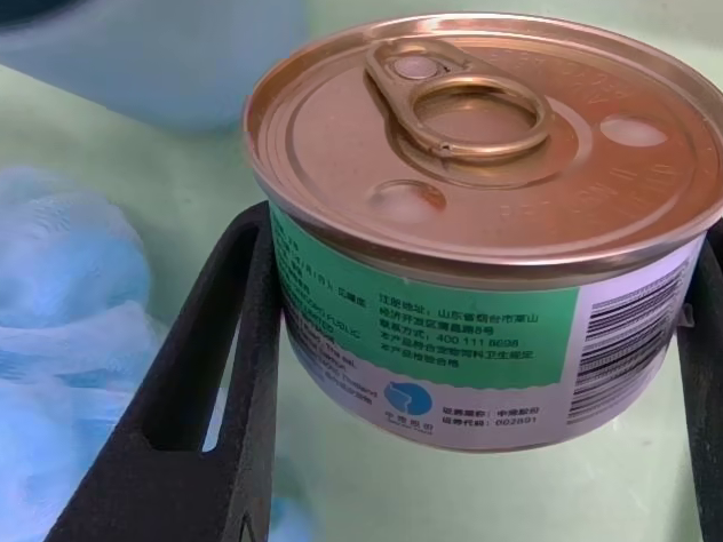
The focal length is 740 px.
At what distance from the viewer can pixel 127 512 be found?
3.04 inches

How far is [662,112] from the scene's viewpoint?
0.357ft

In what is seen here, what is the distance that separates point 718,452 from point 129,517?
7.2cm

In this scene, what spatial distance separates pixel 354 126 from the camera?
11.0 centimetres

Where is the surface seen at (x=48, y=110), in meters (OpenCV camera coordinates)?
(-0.098, -0.051, 0.239)

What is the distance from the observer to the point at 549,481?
215 mm

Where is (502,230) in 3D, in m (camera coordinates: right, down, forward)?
(0.018, -0.005, 0.091)

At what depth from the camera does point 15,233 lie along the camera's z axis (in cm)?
17.2

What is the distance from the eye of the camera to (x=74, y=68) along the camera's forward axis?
15.1cm

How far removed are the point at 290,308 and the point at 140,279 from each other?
0.292 feet

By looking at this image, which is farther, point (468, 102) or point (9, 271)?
point (9, 271)

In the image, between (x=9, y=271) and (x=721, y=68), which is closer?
(x=9, y=271)

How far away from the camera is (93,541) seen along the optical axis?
0.245 feet

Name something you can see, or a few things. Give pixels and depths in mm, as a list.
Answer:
- tin can [493, 216]: 93 mm

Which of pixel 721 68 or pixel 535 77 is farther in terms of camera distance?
pixel 721 68

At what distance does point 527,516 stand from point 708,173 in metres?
0.146

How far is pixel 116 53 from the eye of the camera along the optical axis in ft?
0.486

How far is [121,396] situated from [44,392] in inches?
0.77
